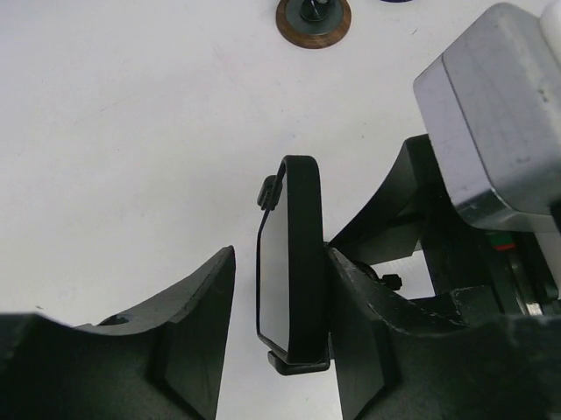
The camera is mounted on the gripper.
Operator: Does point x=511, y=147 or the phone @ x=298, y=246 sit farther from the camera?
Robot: Of point x=511, y=147 and the phone @ x=298, y=246, the one with the larger depth is the phone @ x=298, y=246.
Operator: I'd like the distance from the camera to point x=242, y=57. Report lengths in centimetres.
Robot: Along the camera's viewing axis, point x=242, y=57 is 41.4 centimetres out.
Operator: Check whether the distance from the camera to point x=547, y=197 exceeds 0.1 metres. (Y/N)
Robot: N
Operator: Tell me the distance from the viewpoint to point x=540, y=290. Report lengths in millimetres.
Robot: Looking through the camera, point x=540, y=290 is about 101 millimetres away.
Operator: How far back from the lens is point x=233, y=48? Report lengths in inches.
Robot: Looking through the camera, point x=233, y=48 is about 16.4 inches away.
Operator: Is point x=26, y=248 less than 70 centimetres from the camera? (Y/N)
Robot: Y
